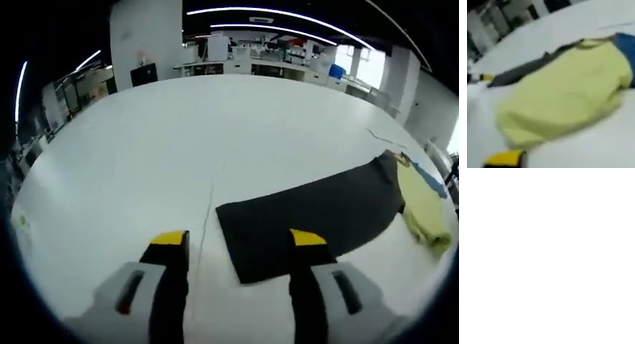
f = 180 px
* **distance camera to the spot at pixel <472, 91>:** 85.2 centimeters.
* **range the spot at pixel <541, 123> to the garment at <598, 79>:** 12.8 centimeters.
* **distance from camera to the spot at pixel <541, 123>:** 27.4 centimeters.
